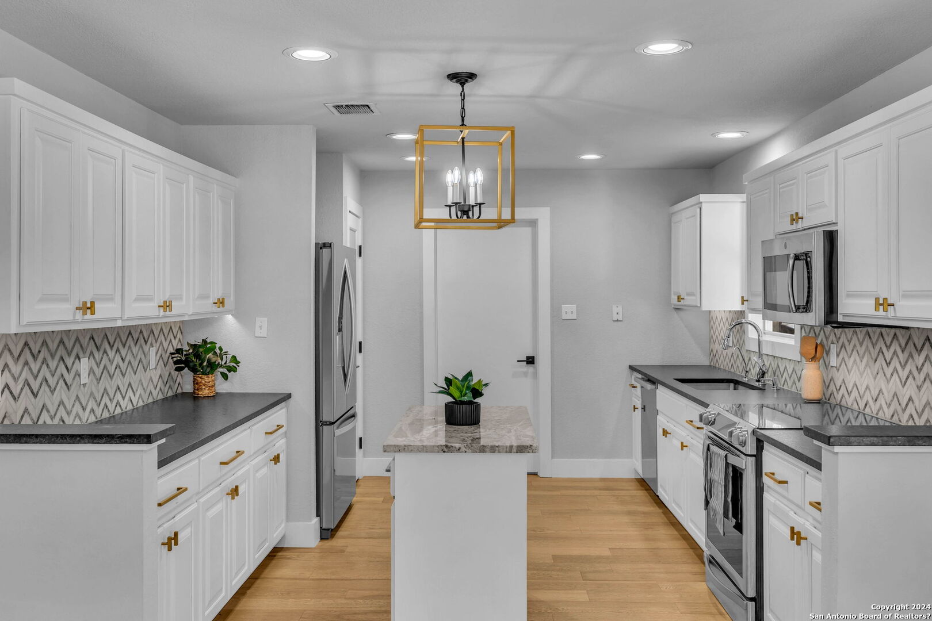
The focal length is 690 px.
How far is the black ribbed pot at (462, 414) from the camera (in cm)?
308.4
